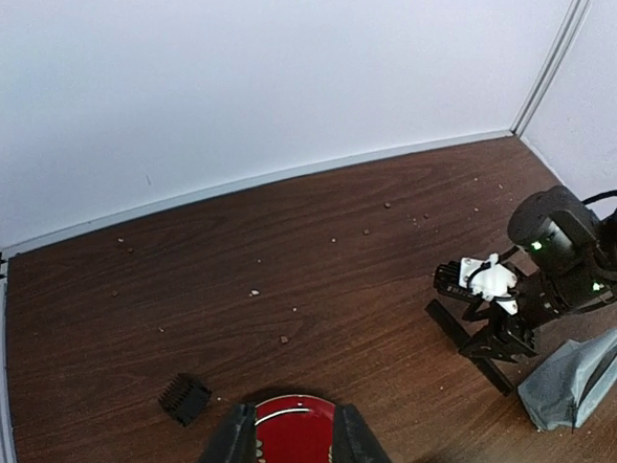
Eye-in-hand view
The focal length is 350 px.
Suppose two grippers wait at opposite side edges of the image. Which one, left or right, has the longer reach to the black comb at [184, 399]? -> Right.
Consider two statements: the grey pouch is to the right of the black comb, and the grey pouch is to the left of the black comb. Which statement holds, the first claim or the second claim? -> The first claim.
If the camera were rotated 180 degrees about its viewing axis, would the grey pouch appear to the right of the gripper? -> No.
